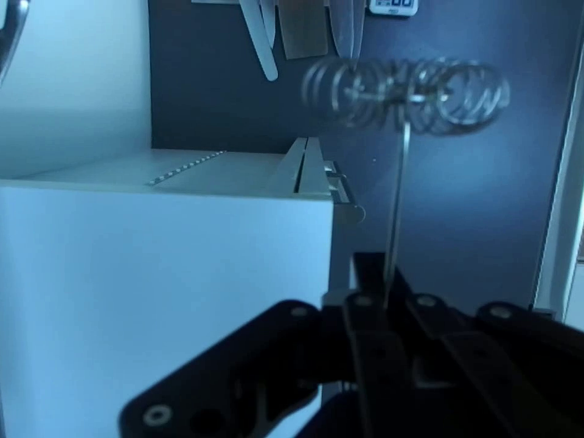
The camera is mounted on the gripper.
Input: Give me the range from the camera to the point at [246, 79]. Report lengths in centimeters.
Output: ~82.2 centimeters
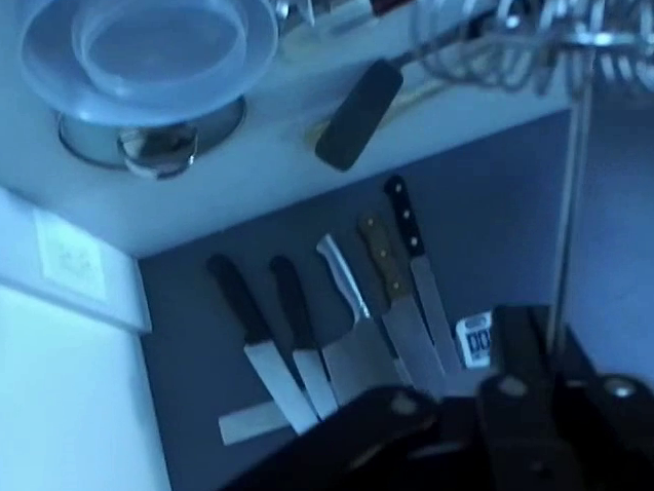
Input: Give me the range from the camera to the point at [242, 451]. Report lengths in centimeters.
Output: ~92.9 centimeters
